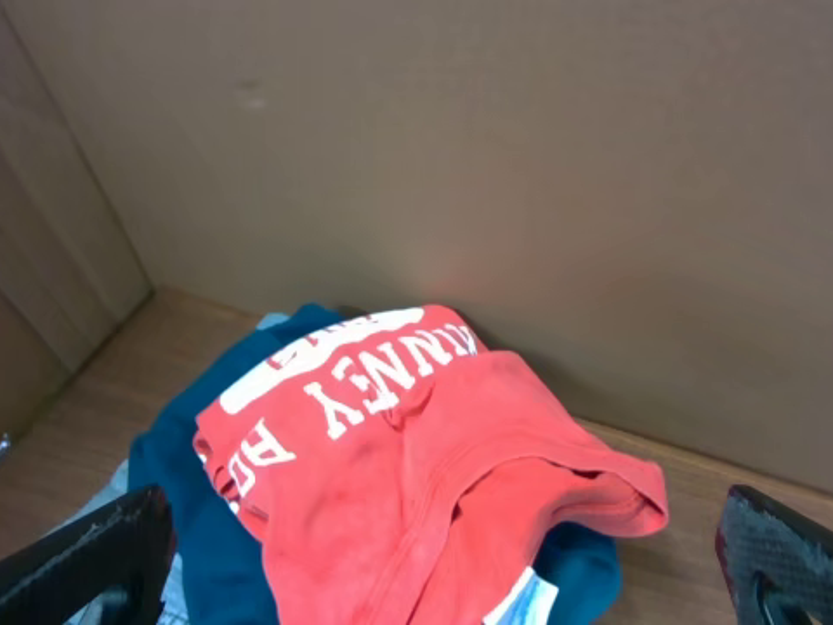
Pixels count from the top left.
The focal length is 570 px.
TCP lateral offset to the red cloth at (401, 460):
left: 26 millimeters
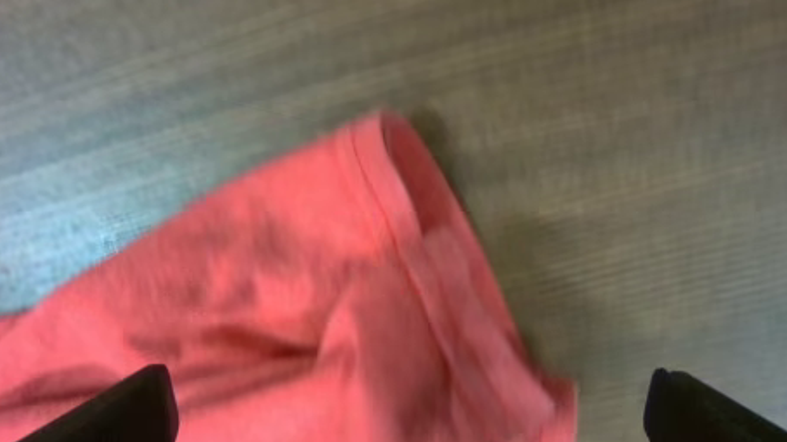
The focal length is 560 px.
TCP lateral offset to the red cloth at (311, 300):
left: 33 millimeters
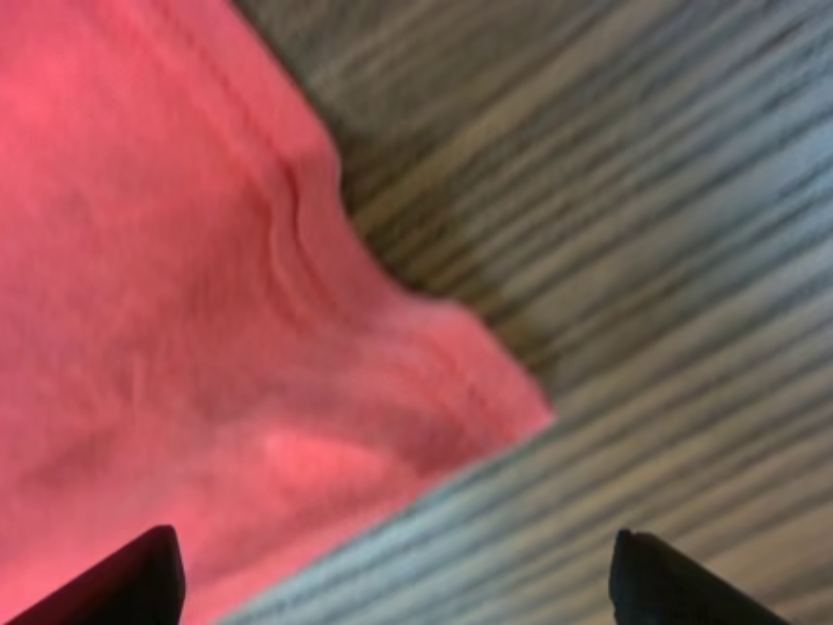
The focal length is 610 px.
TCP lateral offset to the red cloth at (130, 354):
left: 54 millimeters
